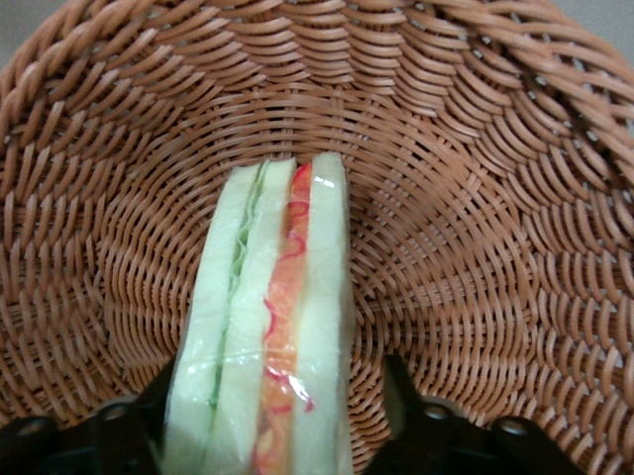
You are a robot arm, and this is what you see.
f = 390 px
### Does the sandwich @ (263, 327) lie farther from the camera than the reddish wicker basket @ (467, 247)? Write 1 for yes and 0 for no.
0

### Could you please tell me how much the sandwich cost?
Sorry, I can't tell from the photo.

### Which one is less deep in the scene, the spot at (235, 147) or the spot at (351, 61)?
spot at (351, 61)

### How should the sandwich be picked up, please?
Please grip it gently by its sides so that it isn't squashed.

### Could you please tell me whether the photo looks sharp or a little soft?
The photo looks a little soft, with slightly blurred details.

